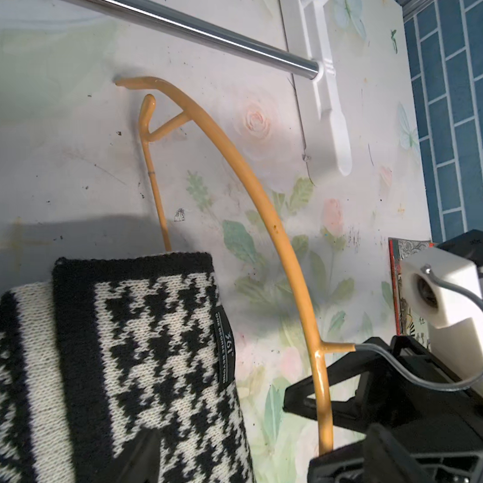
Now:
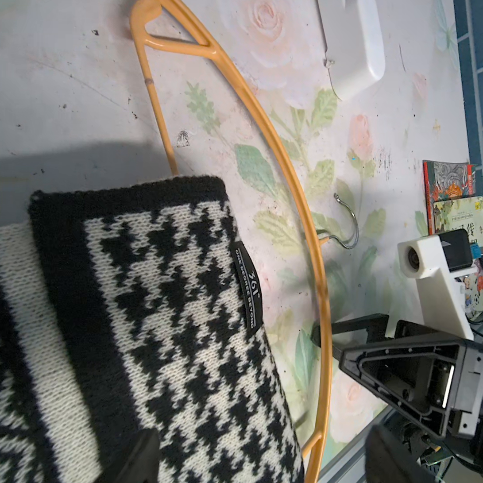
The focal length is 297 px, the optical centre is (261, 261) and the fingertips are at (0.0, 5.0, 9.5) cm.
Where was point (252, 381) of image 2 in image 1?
[219, 432]
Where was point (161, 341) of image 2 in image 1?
[143, 388]
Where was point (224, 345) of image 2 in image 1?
[197, 397]
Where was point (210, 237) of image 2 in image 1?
[195, 302]
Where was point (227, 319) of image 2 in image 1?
[202, 374]
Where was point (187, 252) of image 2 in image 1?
[174, 314]
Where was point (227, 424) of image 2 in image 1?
[192, 472]
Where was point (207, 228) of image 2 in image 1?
[194, 295]
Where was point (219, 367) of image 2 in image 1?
[191, 416]
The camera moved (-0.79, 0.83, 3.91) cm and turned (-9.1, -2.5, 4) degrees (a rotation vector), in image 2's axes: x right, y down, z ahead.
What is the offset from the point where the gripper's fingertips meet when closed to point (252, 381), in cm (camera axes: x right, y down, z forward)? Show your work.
Match in image 1: (219, 432)
Lens distortion: small
With the camera's turn undone = (219, 432) rotated by (9.1, 2.5, -4) degrees = (244, 375)
Parallax in x = 244 - 252 = -8 px, too small to triangulate
Depth by eye: about 19.1 cm
Right of the camera: about -0.6 cm
Down from the camera: about 7.2 cm
From the fingertips = (right, down, depth) - fingertips = (-0.6, 7.2, 19.1) - (0.0, 5.0, 9.5) = (-0.6, 2.2, 9.6) cm
Between the fingers? no
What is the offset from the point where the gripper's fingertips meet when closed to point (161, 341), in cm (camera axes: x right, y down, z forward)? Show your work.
Match in image 1: (143, 388)
Lens distortion: small
With the camera's turn undone = (143, 388) rotated by (9.1, 2.5, -4) degrees = (170, 341)
Parallax in x = 170 - 161 = 9 px, too small to triangulate
Depth by eye: about 15.6 cm
Right of the camera: about -5.3 cm
Down from the camera: about 3.9 cm
From the fingertips = (right, down, depth) - fingertips = (-5.3, 3.9, 15.6) - (0.0, 5.0, 9.5) = (-5.3, -1.1, 6.1) cm
Between the fingers? no
